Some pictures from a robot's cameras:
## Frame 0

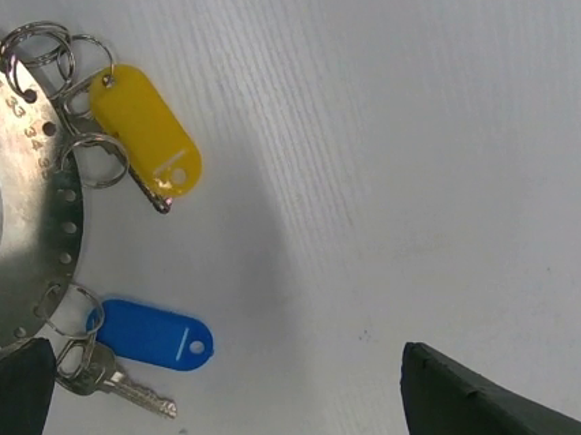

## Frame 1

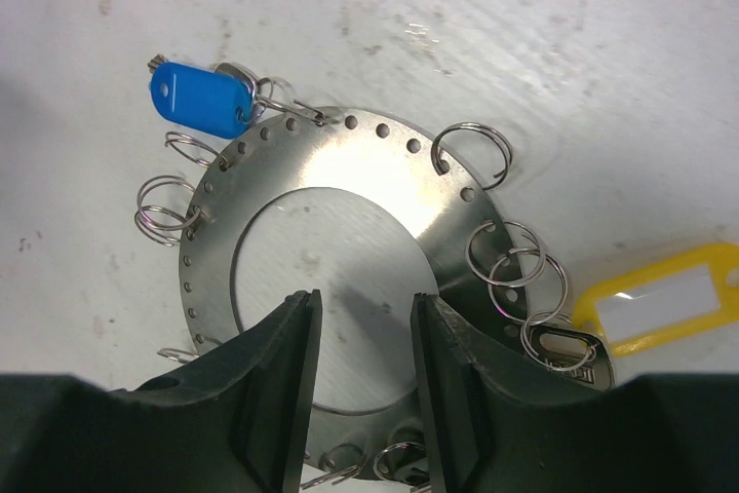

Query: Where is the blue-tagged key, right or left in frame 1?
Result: left
